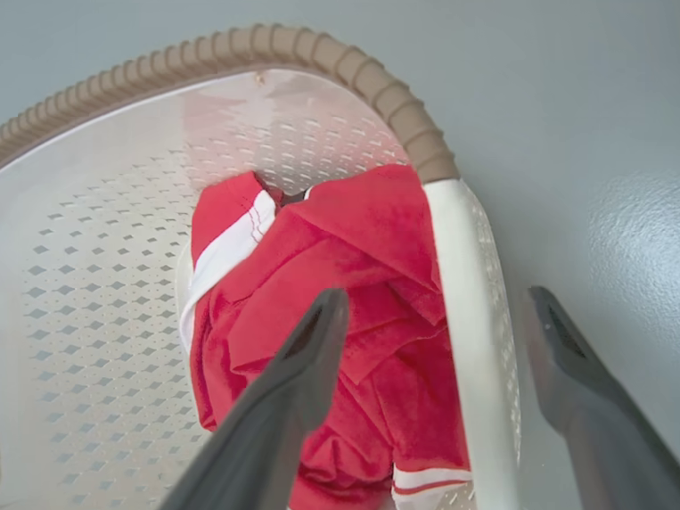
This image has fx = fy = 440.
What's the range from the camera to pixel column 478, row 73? about 9.2 inches
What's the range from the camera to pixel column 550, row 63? about 8.5 inches
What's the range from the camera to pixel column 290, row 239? about 8.6 inches
